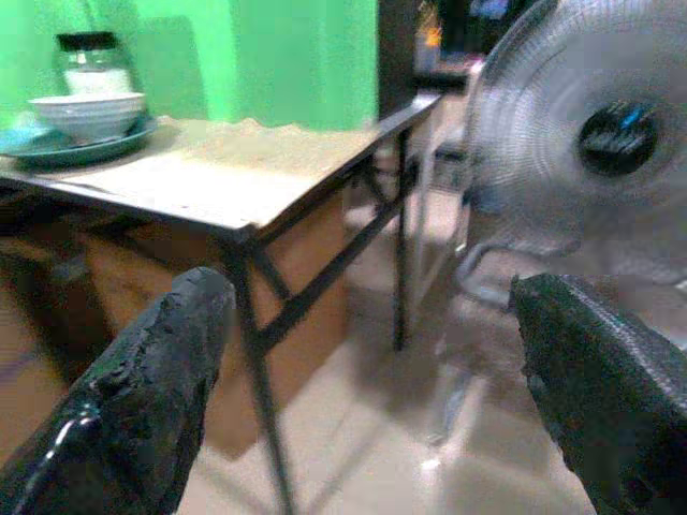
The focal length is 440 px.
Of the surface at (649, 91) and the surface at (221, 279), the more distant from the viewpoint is the surface at (649, 91).
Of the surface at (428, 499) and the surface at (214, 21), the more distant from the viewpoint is the surface at (428, 499).
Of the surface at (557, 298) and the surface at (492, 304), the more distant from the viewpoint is the surface at (492, 304).
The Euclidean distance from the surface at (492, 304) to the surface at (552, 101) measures 326 millimetres.
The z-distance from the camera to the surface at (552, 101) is 632 millimetres.
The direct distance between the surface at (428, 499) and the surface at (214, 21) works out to 937 millimetres.
